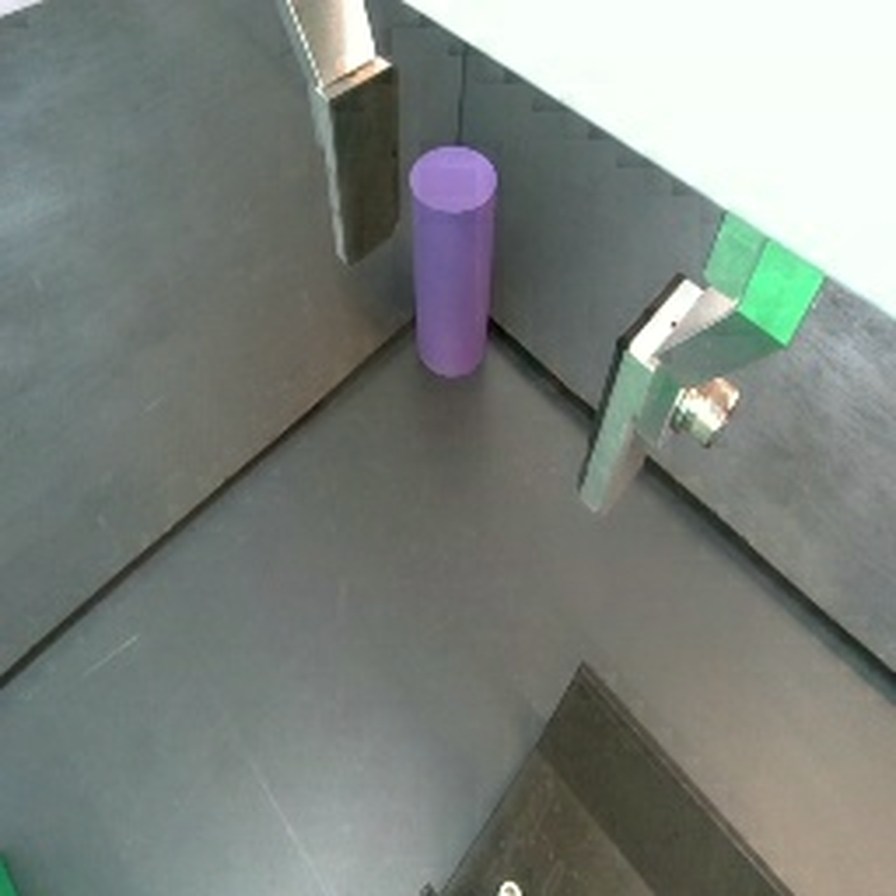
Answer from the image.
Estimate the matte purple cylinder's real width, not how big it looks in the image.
Roughly 4.6cm.
